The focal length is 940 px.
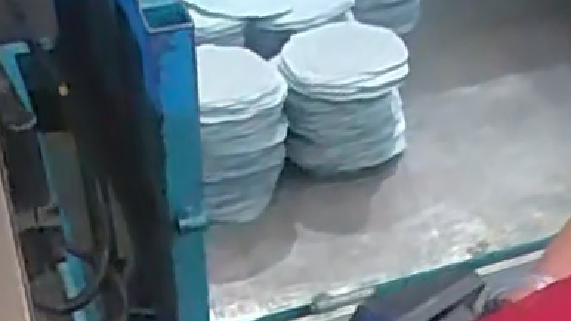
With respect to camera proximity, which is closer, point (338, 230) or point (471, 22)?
point (338, 230)

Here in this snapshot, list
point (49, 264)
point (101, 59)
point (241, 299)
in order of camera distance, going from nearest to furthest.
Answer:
point (49, 264)
point (241, 299)
point (101, 59)

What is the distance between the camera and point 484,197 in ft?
3.884

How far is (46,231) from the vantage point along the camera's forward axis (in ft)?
2.708

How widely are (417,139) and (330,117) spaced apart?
138 mm

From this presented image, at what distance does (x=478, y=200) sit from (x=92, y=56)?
609mm

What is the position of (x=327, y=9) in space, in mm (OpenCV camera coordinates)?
(54, -191, 1219)

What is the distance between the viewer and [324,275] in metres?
1.091

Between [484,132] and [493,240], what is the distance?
18.8cm

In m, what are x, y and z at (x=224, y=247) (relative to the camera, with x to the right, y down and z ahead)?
(-0.075, 0.108, 1.161)

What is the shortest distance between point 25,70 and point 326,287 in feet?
2.043

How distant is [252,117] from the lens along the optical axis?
1105 mm

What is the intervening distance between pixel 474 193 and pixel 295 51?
0.286 m

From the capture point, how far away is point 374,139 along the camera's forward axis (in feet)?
3.904

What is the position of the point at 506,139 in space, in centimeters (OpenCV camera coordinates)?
(29.9, -2.8, 126.7)

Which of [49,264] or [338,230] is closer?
[49,264]

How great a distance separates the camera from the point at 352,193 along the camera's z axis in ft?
3.905

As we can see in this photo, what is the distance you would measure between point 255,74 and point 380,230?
247mm

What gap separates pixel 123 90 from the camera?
1509mm

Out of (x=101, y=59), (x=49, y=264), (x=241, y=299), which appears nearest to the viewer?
(x=49, y=264)

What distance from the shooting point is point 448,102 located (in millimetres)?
1279

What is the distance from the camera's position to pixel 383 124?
1.183m

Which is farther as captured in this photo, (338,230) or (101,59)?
(101,59)
